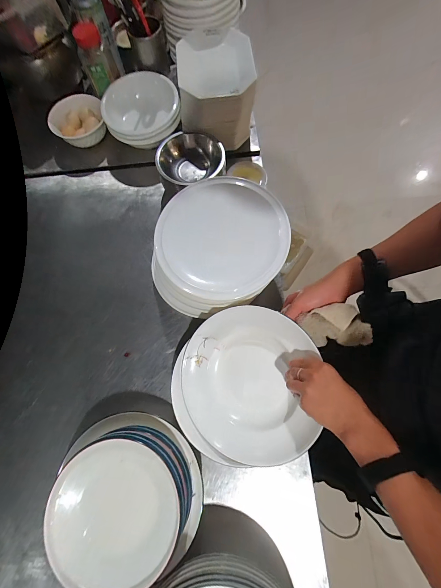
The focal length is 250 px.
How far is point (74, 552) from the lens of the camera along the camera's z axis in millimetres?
417

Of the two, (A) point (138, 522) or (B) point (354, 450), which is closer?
(B) point (354, 450)

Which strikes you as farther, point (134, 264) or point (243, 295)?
point (134, 264)

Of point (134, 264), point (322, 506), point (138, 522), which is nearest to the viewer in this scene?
point (138, 522)

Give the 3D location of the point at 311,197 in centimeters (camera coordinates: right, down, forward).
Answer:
(59.7, -63.5, 167.0)

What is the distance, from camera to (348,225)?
5.391 feet

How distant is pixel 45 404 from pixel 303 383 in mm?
618

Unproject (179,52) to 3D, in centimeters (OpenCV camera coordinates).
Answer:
(-11.7, -68.2, 71.7)

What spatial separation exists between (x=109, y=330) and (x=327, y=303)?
518 mm

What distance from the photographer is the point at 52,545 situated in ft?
1.355

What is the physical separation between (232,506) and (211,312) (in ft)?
1.352

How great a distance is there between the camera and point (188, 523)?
0.484 m

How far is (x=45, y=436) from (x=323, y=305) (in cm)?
70.0

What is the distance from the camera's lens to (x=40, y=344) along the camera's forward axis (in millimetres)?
645

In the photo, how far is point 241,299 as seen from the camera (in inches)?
21.20

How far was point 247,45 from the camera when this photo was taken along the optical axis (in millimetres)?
741

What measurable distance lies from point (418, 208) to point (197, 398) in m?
1.952

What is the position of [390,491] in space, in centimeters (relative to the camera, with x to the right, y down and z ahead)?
(19.9, 23.1, 29.8)

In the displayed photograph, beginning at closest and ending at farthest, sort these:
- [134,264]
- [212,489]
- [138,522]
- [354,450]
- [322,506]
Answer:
1. [354,450]
2. [138,522]
3. [212,489]
4. [134,264]
5. [322,506]

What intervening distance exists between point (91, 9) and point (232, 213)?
716mm

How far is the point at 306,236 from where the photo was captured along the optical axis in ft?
5.186

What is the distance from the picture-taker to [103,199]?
79.1 cm

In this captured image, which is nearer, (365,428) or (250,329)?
(365,428)
